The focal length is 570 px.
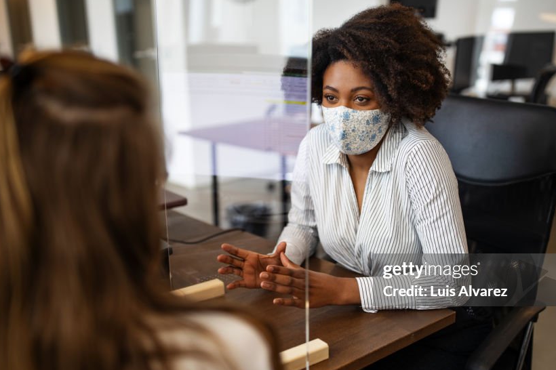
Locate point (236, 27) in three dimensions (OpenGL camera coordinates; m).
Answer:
(-0.25, 0.97, -3.57)

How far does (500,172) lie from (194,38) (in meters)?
2.85

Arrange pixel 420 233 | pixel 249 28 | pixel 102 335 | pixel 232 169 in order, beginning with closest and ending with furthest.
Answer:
pixel 102 335
pixel 420 233
pixel 232 169
pixel 249 28

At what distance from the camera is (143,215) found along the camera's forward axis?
1.91 ft

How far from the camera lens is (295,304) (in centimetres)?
113

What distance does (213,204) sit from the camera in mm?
3265

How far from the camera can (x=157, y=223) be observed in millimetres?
610

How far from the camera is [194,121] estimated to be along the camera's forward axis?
7.47 ft

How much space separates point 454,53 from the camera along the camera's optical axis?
14.3 feet

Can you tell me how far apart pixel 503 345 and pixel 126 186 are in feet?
2.88

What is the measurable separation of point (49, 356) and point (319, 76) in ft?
3.35

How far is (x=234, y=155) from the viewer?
7.72 feet

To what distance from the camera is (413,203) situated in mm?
1296

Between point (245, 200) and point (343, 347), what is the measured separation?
288 centimetres

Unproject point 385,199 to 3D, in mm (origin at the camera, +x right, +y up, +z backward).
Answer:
(258, -35, -1355)

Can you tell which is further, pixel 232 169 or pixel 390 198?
pixel 232 169

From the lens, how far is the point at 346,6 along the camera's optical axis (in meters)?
5.53

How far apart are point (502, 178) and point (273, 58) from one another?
1.12m

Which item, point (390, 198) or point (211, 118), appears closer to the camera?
point (390, 198)

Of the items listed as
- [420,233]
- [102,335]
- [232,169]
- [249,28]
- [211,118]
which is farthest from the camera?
[249,28]

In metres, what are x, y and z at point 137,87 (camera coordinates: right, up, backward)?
(-0.14, 0.10, -0.58)

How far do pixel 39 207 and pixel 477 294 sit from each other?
1.07 m
